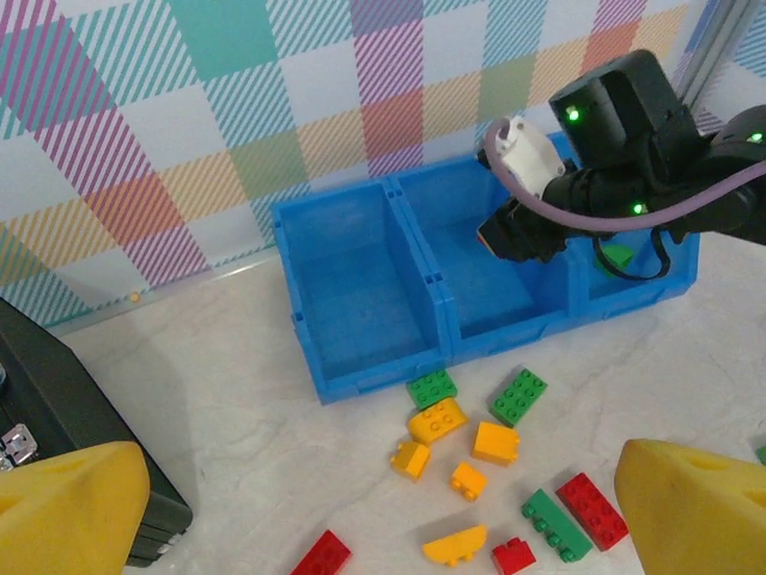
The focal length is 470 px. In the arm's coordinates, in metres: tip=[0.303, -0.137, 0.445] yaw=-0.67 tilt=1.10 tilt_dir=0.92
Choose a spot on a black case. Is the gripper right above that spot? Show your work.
Black case: at (49, 394)
Where the gripper would land: below the picture
Error right in the picture ≈ -0.273 m
Error up in the picture ≈ 0.131 m
Picture right, in the arm's axes = (cos(yaw), sin(yaw)) = (cos(-0.67), sin(-0.67)) = (0.784, -0.621)
Picture up, in the arm's axes = (-sin(yaw), cos(yaw)) = (0.621, 0.784)
Move = error right · picture right + error up · picture up = -0.273 · (0.784, -0.621) + 0.131 · (0.621, 0.784) = (-0.133, 0.272) m
Target = tip + move = (0.303, -0.137) + (-0.133, 0.272) = (0.170, 0.135) m
Length of the move = √((-0.133)² + 0.272²) = 0.303 m
Lined up (within 0.02 m)? 0.303 ≥ 0.02, so no
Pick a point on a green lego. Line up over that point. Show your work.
Green lego: at (559, 530)
Where the gripper would land: below the picture
Error right in the picture ≈ 0.147 m
Error up in the picture ≈ 0.054 m
Picture right, in the arm's axes = (cos(yaw), sin(yaw)) = (cos(-0.67), sin(-0.67)) = (0.784, -0.621)
Picture up, in the arm's axes = (-sin(yaw), cos(yaw)) = (0.621, 0.784)
Move = error right · picture right + error up · picture up = 0.147 · (0.784, -0.621) + 0.054 · (0.621, 0.784) = (0.149, -0.049) m
Target = tip + move = (0.303, -0.137) + (0.149, -0.049) = (0.452, -0.186) m
Length of the move = √(0.149² + (-0.049)²) = 0.157 m
Lined up to begin with (within 0.02 m)? 0.157 ≥ 0.02, so no
